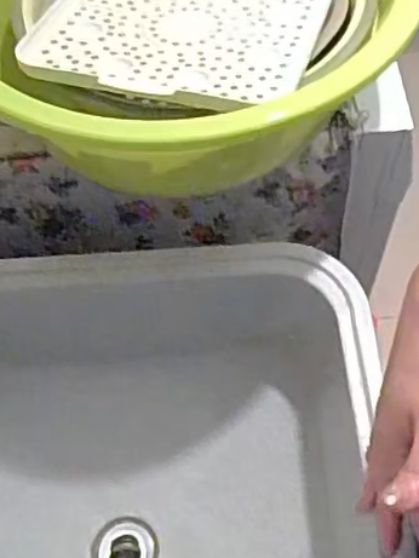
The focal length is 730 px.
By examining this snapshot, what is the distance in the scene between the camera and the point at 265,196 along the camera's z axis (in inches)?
31.47

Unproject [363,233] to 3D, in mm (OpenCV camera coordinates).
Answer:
(215, -65, 1017)

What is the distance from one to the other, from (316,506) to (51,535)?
29.4cm

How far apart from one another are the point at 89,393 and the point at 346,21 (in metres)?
0.495

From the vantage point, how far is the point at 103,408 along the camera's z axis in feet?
2.830

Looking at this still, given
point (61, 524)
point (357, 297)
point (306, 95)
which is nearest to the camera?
point (306, 95)

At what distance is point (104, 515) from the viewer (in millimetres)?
829

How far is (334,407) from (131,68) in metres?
0.449

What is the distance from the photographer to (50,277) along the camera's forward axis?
0.740 m

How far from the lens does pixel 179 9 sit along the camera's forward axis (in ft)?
2.279

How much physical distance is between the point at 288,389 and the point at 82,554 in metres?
0.293

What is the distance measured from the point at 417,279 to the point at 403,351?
0.045m

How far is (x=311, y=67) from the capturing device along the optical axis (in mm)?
625

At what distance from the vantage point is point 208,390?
872 millimetres

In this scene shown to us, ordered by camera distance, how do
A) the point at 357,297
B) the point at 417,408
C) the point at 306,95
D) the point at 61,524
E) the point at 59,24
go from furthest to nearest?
the point at 61,524 > the point at 357,297 > the point at 59,24 > the point at 306,95 > the point at 417,408

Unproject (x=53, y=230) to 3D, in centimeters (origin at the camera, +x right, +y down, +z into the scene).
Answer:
(-18.0, -5.6, 83.6)

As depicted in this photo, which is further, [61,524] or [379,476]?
[61,524]

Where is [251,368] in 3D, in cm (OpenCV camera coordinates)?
(4.9, 10.4, 85.8)

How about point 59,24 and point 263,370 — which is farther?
point 263,370

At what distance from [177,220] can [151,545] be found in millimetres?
360

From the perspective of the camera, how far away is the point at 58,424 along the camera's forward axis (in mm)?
857

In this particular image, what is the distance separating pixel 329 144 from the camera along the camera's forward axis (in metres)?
0.749

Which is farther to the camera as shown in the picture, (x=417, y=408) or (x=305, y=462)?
(x=305, y=462)
